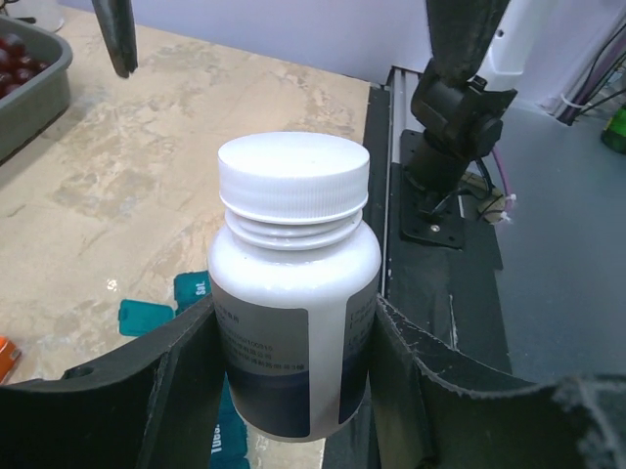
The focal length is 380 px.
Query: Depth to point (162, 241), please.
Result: 36 cm
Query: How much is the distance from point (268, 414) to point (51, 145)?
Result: 43 cm
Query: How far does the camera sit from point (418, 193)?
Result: 45 cm
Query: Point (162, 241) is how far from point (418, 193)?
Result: 28 cm
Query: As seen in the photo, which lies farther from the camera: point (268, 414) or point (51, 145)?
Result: point (51, 145)
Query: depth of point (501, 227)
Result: 44 cm
